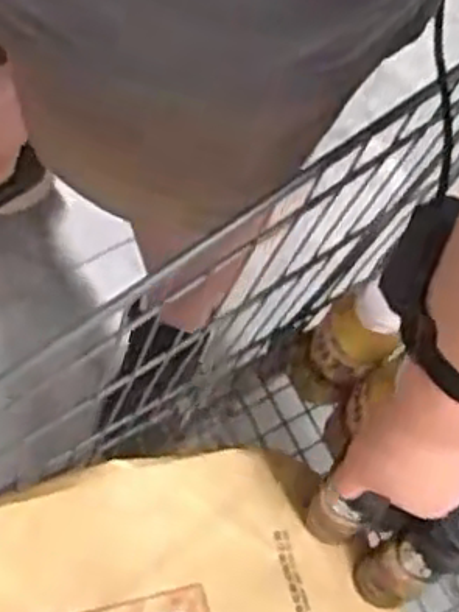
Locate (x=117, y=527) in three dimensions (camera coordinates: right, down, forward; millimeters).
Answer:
(-91, 179, 737)

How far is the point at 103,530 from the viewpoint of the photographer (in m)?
0.73

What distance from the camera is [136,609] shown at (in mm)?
724

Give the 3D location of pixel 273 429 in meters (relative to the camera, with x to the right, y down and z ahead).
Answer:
(0.039, 0.114, 0.851)

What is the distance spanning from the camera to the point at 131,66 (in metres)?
0.44

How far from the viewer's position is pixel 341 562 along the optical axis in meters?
0.80

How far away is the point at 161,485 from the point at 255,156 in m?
0.32

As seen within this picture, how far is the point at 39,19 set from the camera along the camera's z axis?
1.420ft

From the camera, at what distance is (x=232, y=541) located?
77.6cm

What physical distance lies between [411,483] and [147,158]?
0.26 metres

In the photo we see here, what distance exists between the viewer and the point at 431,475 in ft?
1.85

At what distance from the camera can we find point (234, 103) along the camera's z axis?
47.3 centimetres

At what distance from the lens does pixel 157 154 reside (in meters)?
0.58

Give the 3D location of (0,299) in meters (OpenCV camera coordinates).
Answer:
(-0.319, -0.007, 1.282)
